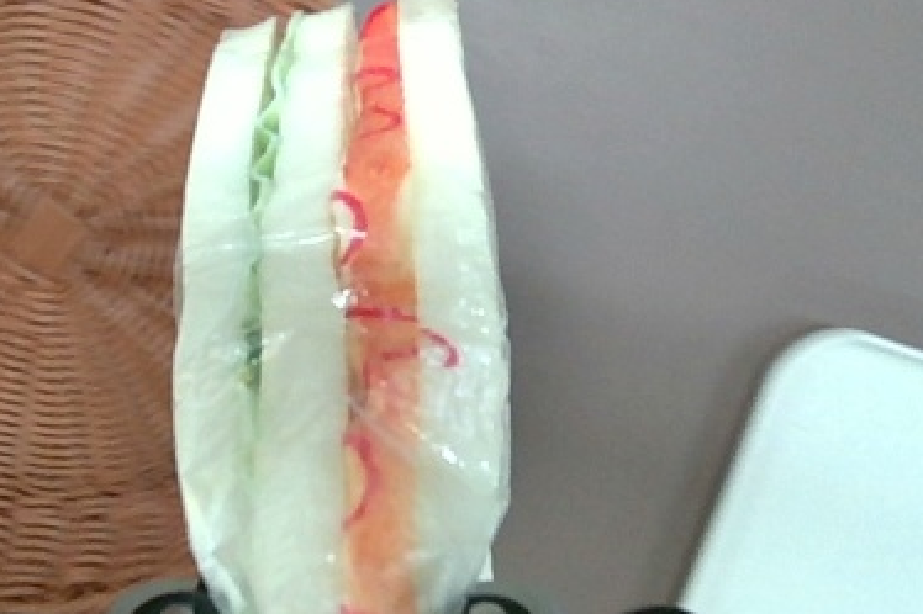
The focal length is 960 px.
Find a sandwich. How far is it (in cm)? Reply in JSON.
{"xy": [341, 371], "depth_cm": 12.4}
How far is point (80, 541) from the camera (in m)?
0.383
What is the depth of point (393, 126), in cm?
14.2
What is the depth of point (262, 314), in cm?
13.0
